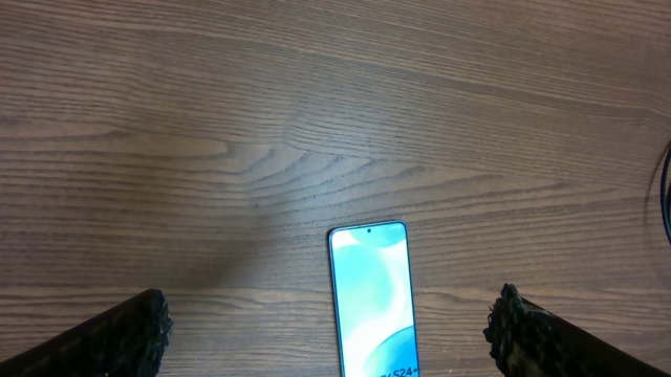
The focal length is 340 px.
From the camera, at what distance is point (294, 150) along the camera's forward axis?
30.2 cm

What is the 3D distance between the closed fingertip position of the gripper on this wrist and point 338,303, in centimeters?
22.0

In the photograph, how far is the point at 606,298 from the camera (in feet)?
1.309

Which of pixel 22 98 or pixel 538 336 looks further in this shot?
pixel 22 98

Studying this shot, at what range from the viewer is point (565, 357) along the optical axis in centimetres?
6.9

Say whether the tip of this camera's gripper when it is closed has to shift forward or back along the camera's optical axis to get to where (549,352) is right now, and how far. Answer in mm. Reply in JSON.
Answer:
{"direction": "back", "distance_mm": 21}

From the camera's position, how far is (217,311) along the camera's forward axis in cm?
28.4

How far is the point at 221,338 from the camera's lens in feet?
0.935

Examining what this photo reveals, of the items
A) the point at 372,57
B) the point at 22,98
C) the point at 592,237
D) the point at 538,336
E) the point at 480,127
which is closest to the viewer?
the point at 538,336

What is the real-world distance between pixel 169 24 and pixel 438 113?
25.5cm

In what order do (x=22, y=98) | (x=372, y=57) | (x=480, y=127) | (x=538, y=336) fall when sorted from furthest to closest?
(x=480, y=127) > (x=372, y=57) > (x=22, y=98) > (x=538, y=336)

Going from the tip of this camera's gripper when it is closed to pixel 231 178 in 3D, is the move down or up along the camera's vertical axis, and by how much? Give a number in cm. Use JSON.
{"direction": "up", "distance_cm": 4.2}

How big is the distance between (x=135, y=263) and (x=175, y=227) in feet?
0.132

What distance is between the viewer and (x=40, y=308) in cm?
25.1

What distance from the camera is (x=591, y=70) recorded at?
15.54 inches

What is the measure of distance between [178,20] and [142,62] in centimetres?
4.6

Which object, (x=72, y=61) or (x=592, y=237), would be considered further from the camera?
(x=592, y=237)

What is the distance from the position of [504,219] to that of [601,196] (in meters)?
0.140

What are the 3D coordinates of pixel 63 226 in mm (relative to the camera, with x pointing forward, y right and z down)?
(255, -207, 29)

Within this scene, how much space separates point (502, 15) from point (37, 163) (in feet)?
1.476

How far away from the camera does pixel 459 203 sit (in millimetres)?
346

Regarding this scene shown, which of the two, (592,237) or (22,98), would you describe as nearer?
(22,98)

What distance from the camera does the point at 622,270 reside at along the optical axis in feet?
1.331

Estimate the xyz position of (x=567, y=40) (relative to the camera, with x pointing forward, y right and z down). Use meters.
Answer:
(0.386, 0.265, -0.170)

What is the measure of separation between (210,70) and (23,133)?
143mm

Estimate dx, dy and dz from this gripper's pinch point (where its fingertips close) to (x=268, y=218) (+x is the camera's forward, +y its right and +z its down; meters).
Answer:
(0.200, -0.057, -0.008)

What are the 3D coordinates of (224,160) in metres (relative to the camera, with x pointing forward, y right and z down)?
(0.286, -0.094, -0.024)
